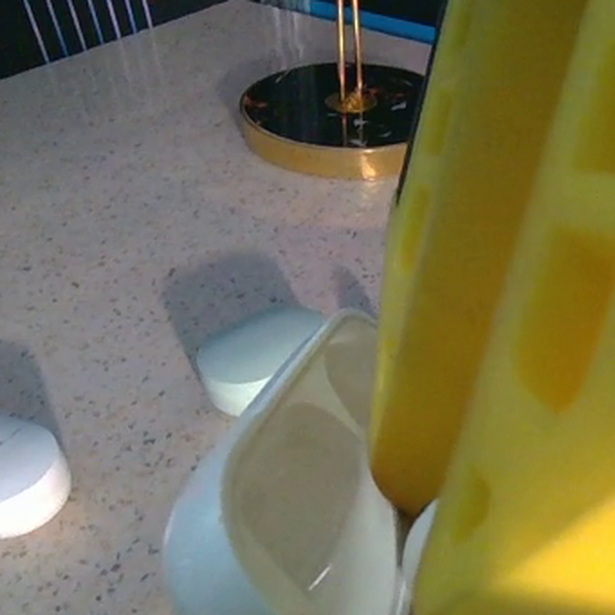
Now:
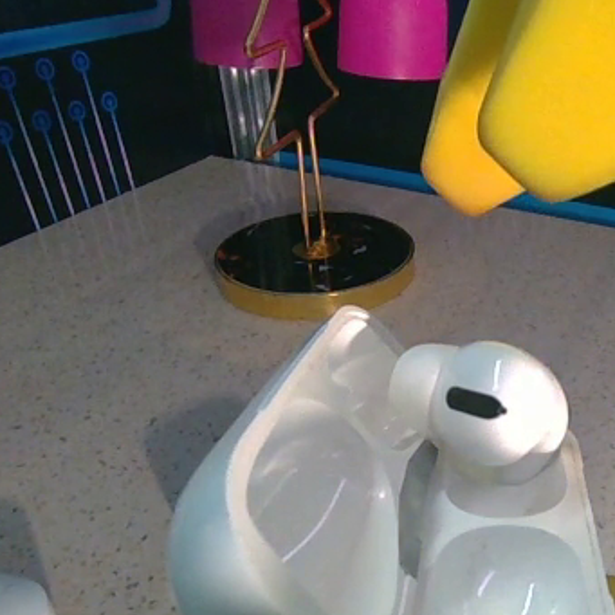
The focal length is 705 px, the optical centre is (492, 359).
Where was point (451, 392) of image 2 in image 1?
moved
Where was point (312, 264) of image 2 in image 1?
[347, 117]
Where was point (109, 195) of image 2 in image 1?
[124, 31]
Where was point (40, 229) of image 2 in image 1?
[49, 63]
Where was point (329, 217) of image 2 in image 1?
[366, 69]
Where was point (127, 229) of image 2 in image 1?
[144, 70]
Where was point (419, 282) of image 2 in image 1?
hidden
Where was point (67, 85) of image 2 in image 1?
out of view
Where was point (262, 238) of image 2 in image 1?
[292, 87]
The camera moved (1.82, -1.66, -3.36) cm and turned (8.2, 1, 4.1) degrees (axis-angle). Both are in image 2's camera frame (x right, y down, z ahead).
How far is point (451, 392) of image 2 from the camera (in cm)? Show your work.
In image 1: it moved, so can't triangulate
Depth by eye ≈ 7.8 cm
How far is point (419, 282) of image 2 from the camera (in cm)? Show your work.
In image 1: hidden, so can't triangulate
Depth by eye ≈ 55.8 cm
